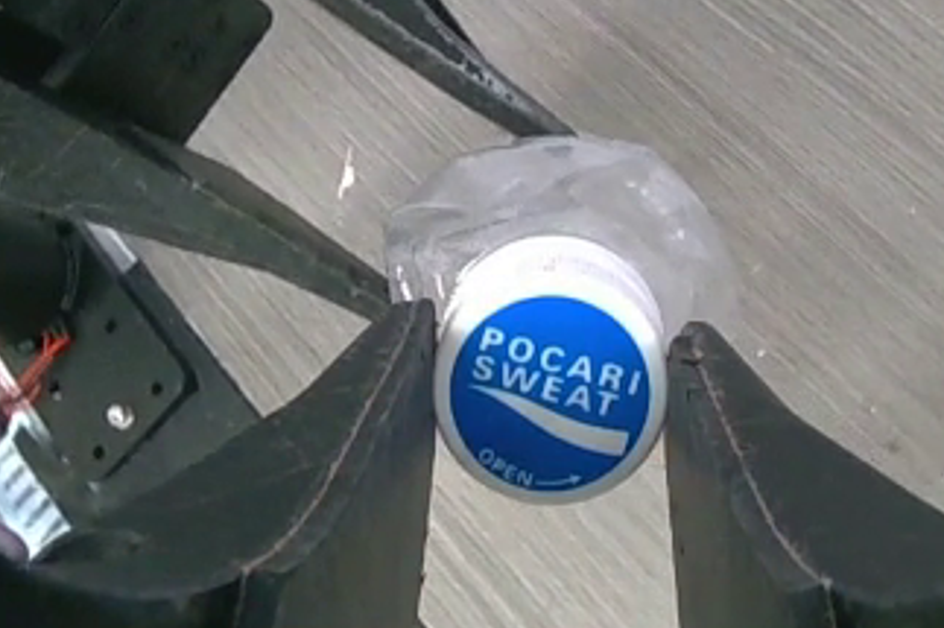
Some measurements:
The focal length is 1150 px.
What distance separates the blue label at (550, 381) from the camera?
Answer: 13.6 centimetres.
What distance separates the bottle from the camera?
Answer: 14.2 centimetres.
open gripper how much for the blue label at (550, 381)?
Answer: 2.4 centimetres.
